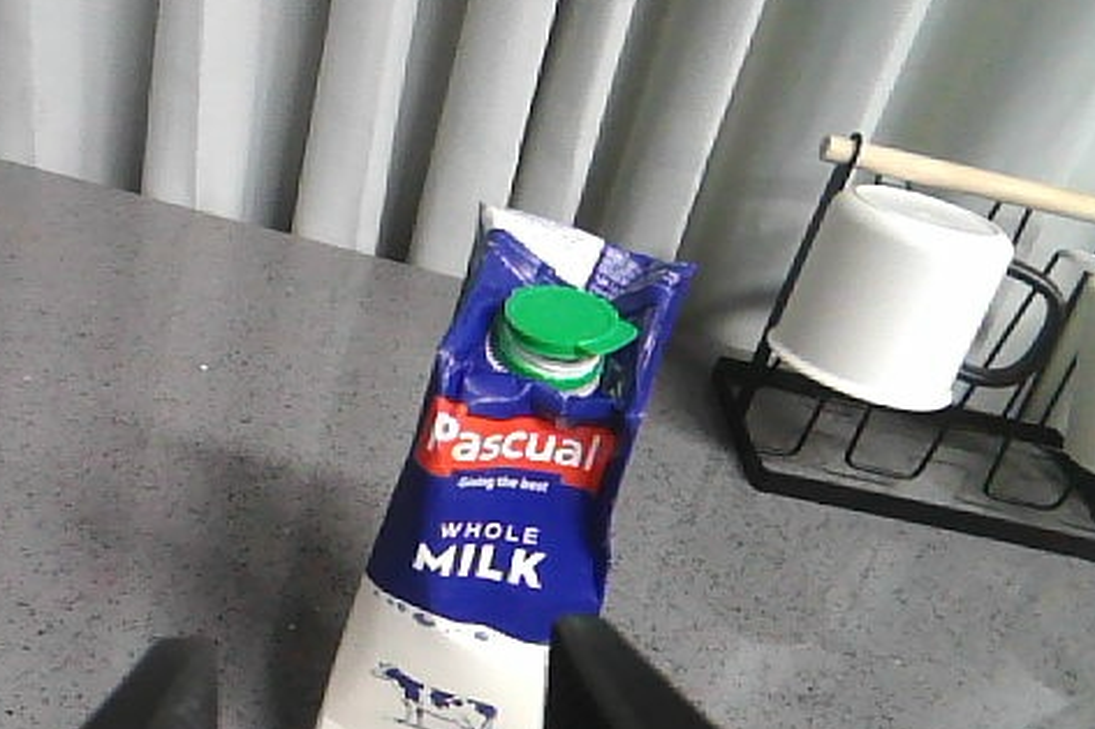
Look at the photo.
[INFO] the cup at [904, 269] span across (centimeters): 13
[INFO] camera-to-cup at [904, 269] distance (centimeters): 53
